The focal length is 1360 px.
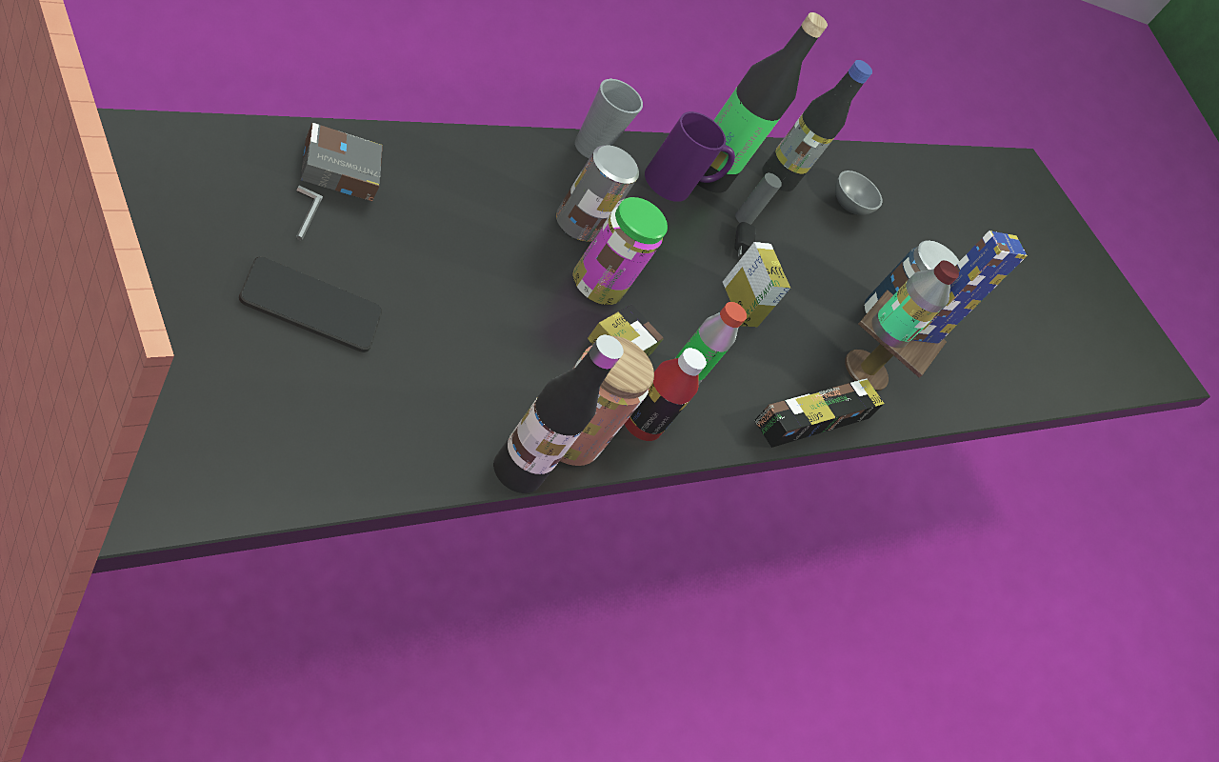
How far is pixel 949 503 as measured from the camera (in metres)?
3.051

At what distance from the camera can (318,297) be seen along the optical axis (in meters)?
1.528

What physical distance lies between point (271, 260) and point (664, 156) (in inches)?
24.55

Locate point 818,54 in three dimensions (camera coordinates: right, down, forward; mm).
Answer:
(616, -961, 4006)

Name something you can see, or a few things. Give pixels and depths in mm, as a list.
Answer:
- box (818, 412): 1758 mm
- bottle (716, 335): 1664 mm

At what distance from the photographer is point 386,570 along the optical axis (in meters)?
2.276

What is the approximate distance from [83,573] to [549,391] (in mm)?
480

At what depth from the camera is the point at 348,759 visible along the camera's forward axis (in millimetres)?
2048

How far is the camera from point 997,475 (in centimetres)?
319.1

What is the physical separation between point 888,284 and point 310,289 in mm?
852

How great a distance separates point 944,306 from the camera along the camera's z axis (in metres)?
1.768

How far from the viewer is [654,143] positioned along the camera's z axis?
2015 millimetres

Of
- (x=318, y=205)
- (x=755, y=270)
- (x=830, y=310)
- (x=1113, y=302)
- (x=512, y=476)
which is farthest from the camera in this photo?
(x=1113, y=302)

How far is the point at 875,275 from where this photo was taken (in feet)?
6.798

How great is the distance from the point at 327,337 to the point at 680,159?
62.4cm

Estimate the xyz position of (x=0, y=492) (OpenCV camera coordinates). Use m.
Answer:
(-0.635, 0.117, 1.419)

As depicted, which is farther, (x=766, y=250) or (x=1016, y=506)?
(x=1016, y=506)

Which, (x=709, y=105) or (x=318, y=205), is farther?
(x=709, y=105)
